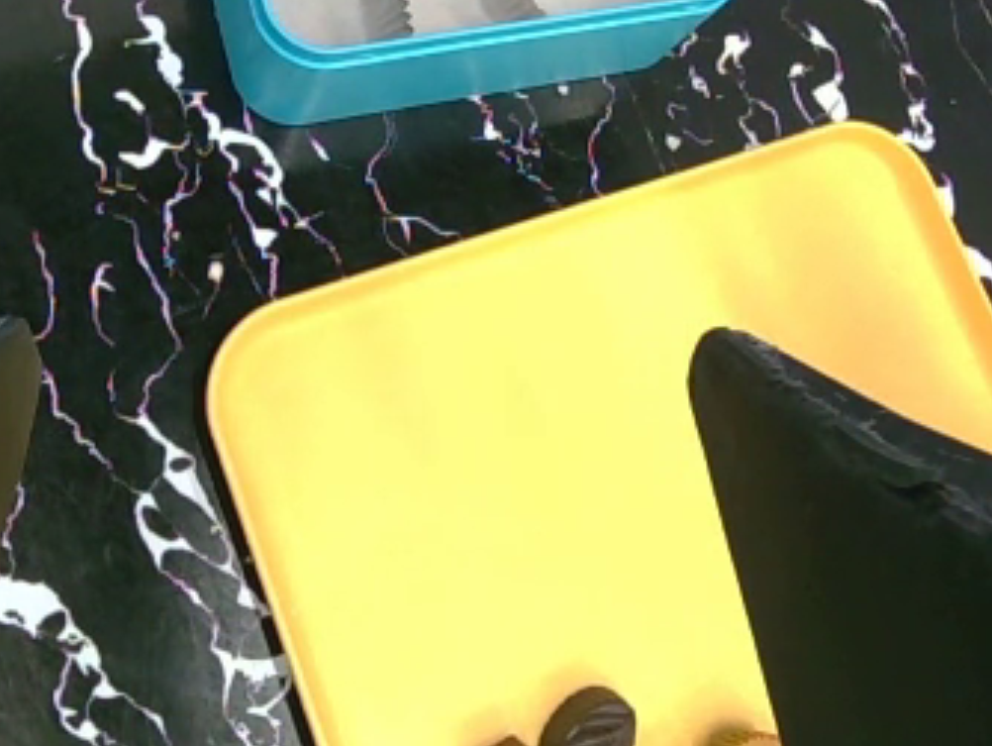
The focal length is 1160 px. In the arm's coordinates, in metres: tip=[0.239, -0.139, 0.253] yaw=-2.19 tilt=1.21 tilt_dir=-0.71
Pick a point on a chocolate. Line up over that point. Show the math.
Chocolate: pixel (589, 735)
Spot straight below the gripper: (183, 511)
Offset right in the image ≈ 0.131 m
Offset up in the image ≈ -0.066 m
Image right, in the arm's axes = (cos(yaw), sin(yaw)) = (cos(-2.19), sin(-2.19)) = (-0.580, -0.814)
Image up, in the arm's axes = (-sin(yaw), cos(yaw)) = (0.814, -0.580)
Move = offset right · image right + offset up · image up = 0.131 · (-0.580, -0.814) + (-0.066) · (0.814, -0.580) = (-0.130, -0.068) m
Goal = tip + move = (0.239, -0.139) + (-0.130, -0.068) = (0.109, -0.207) m
Length of the move = √((-0.130)² + (-0.068)²) = 0.147 m
Already lined up (within 0.02 m)? 0.147 ≥ 0.02, so no
